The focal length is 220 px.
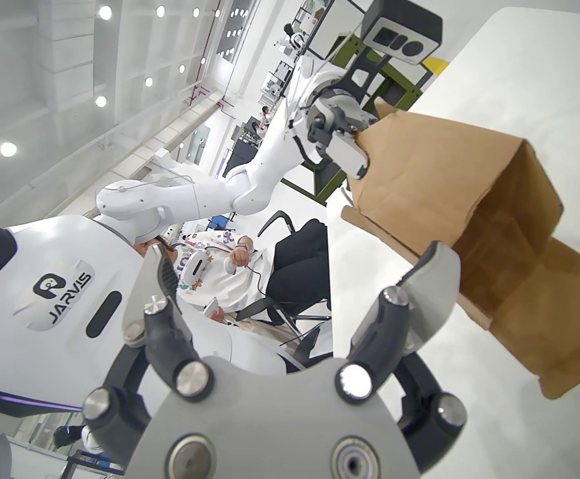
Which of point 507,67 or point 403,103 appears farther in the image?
point 403,103

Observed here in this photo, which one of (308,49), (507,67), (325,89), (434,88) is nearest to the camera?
(325,89)

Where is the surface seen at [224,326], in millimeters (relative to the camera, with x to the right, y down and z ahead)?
(-146, 232, 510)

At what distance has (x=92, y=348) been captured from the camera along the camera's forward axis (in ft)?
0.90

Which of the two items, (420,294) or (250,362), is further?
(250,362)

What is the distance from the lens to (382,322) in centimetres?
7.2

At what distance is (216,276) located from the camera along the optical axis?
956 mm

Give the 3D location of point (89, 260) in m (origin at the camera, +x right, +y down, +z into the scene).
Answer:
(-0.289, 0.046, 0.301)

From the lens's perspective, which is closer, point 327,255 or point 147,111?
point 327,255

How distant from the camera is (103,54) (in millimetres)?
3526

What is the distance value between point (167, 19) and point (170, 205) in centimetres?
635.1

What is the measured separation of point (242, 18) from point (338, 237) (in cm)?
749.5

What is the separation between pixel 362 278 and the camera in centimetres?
44.0

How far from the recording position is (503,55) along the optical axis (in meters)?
0.32

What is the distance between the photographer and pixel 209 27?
5573 millimetres

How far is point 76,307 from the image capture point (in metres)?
0.27

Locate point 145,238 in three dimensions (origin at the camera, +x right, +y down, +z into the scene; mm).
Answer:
(-331, 22, 499)

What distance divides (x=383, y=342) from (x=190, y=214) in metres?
0.53

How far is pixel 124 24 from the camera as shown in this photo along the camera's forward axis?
139.88 inches

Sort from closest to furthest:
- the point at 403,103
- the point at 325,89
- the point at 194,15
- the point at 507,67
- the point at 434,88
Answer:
the point at 325,89, the point at 507,67, the point at 434,88, the point at 403,103, the point at 194,15

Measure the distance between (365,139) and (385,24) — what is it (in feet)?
0.32

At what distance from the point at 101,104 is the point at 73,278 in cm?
557.9

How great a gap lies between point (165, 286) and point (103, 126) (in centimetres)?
595.7
